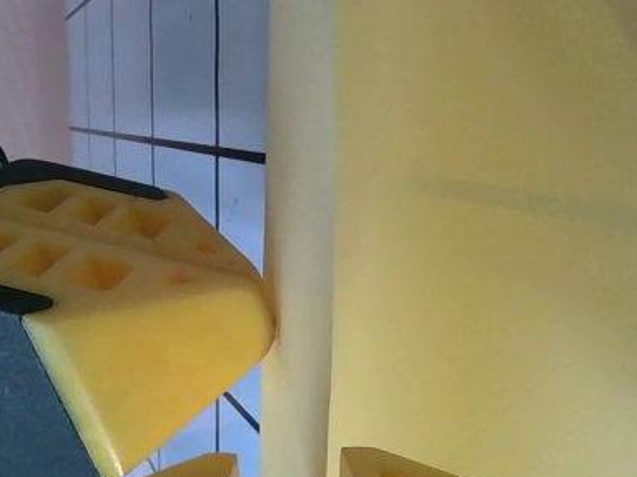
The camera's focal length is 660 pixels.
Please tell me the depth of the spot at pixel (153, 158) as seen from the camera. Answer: 13.8 inches
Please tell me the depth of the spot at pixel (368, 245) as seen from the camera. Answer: 6.7 inches
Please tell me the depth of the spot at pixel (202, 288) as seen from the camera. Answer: 4.4 inches
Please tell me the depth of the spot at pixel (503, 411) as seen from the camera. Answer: 5.2 inches
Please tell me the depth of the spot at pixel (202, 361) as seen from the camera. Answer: 4.5 inches
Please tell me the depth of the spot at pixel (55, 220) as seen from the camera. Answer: 5.0 inches
